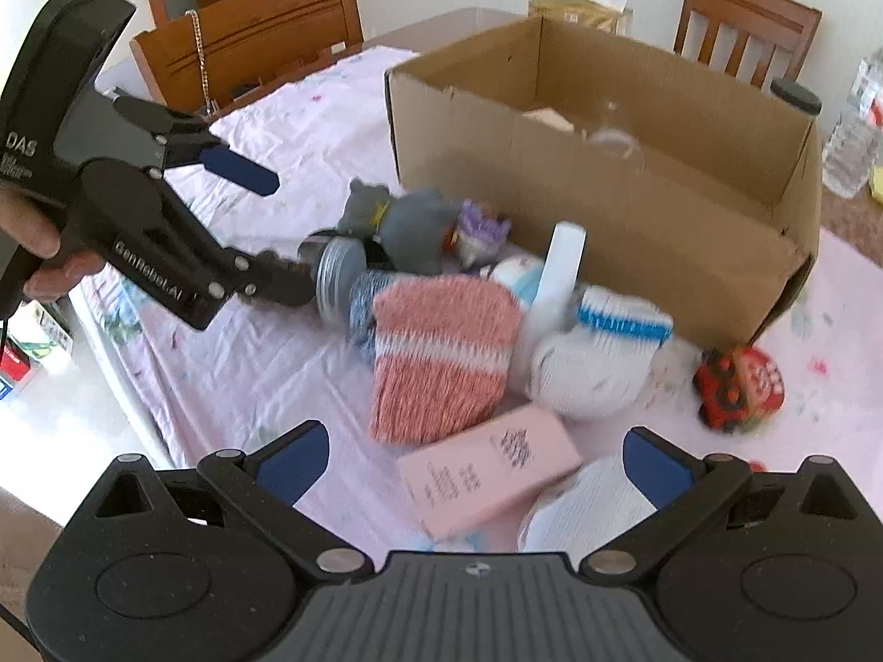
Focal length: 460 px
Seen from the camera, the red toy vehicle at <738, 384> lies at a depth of 228 millimetres.
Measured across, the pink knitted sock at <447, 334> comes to 63 millimetres.
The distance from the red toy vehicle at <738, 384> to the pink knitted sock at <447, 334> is 165 millimetres.
